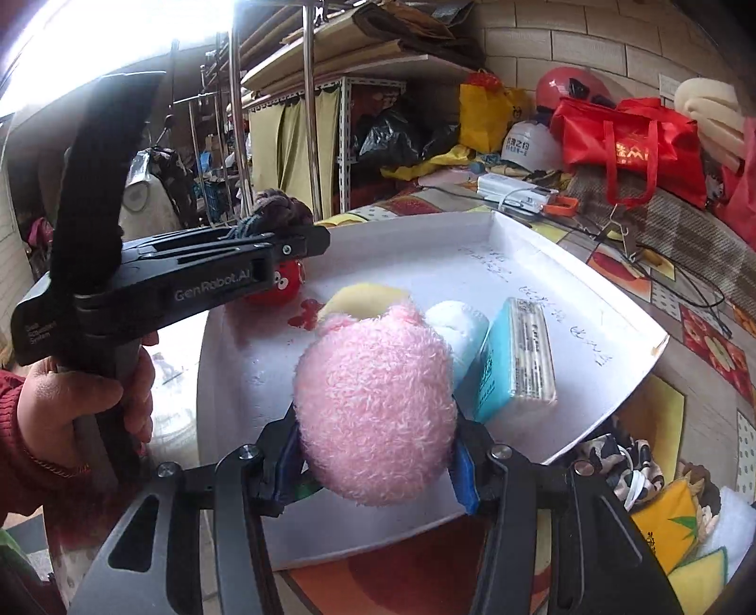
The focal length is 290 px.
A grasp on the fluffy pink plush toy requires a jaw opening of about 5.1 cm.
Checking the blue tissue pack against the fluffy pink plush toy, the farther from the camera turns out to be the blue tissue pack.
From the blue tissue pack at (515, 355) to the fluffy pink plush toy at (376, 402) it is 7.4 cm.
